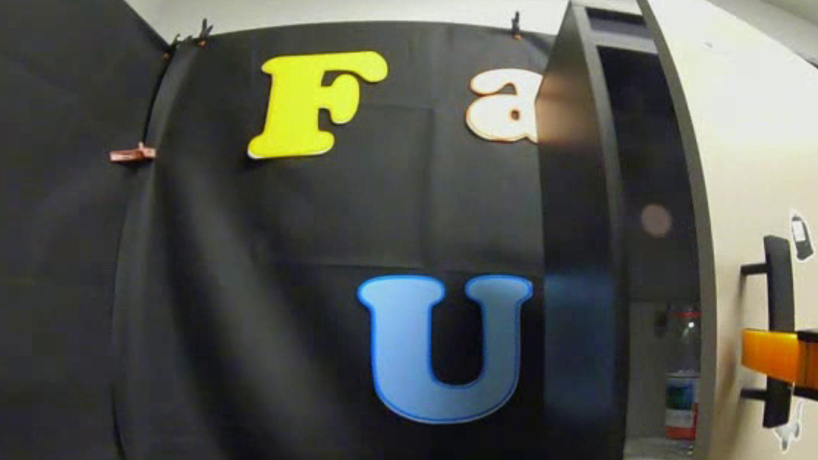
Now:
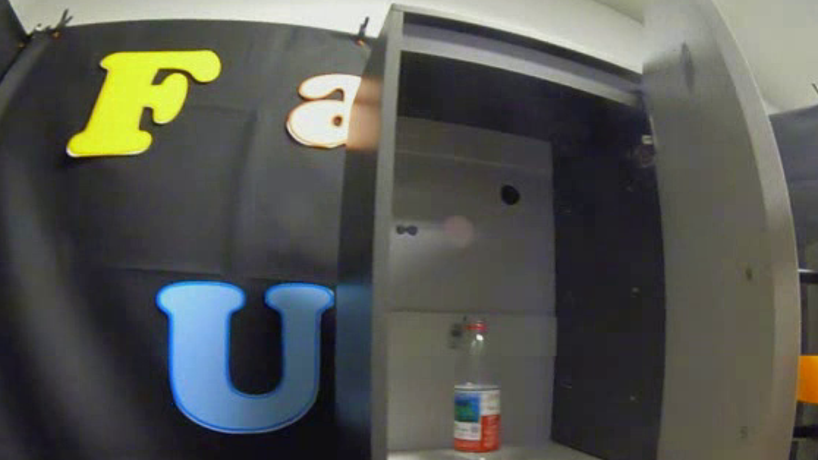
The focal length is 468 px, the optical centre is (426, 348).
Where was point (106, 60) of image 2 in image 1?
[267, 65]
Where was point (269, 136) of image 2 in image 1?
[450, 132]
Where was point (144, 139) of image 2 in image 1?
[326, 140]
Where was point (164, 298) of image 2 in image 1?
[365, 292]
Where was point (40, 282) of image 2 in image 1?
[232, 279]
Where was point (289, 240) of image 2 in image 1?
[489, 233]
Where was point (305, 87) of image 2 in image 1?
[475, 82]
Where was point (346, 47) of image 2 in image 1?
[505, 42]
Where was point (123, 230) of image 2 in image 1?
[313, 228]
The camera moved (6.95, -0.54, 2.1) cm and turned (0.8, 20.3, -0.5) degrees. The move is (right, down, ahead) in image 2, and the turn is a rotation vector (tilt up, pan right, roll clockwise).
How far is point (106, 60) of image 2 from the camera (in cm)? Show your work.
Match in image 1: (267, 65)
Lens distortion: too large to triangulate
Depth by eye ≈ 65.9 cm
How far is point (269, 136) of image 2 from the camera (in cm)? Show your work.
Match in image 1: (450, 132)
Lens distortion: too large to triangulate
Depth by eye ≈ 83.0 cm
